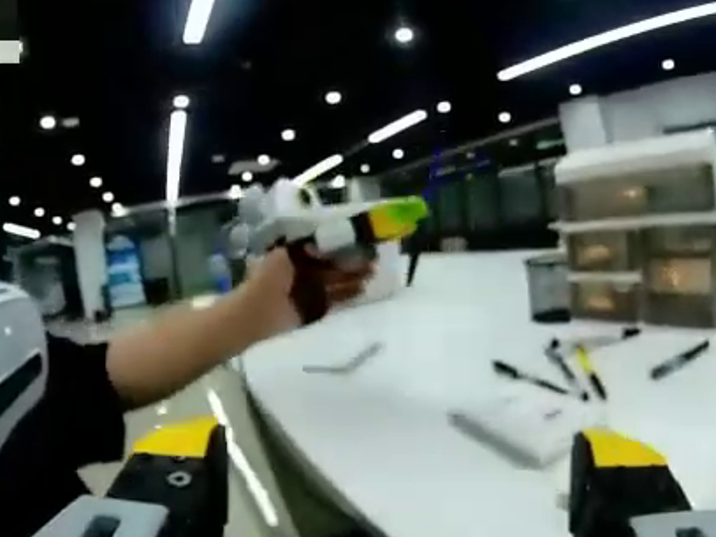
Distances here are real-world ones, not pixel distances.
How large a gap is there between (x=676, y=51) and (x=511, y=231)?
3.624 metres

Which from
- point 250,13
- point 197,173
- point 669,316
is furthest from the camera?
point 197,173

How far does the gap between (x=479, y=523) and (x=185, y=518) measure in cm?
18.3

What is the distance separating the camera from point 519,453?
0.223 meters

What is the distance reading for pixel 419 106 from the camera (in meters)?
4.961

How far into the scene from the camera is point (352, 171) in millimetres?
5919

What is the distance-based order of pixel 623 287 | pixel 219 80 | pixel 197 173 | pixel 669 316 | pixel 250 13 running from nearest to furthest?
pixel 669 316 < pixel 623 287 < pixel 250 13 < pixel 219 80 < pixel 197 173

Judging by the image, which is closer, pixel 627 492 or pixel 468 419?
pixel 627 492

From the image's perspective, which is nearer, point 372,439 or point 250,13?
point 372,439

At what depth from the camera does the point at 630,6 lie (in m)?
2.131

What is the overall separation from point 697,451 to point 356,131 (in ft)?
18.766

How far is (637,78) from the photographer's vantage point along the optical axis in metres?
3.608

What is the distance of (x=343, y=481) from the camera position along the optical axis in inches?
9.78

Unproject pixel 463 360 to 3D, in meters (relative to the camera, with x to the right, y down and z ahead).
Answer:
(0.130, 0.116, 0.445)

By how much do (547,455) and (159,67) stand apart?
398.7 centimetres

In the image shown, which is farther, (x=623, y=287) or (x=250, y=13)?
(x=250, y=13)

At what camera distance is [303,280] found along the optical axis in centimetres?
36.6

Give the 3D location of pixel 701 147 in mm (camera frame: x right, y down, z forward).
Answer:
(370, -133, 261)

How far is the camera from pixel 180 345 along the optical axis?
355 millimetres

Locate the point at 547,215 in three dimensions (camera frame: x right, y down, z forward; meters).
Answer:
(2.682, -0.749, 4.775)

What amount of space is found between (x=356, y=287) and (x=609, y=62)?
5310 mm

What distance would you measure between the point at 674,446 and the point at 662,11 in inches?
163.35

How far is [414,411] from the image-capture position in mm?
340
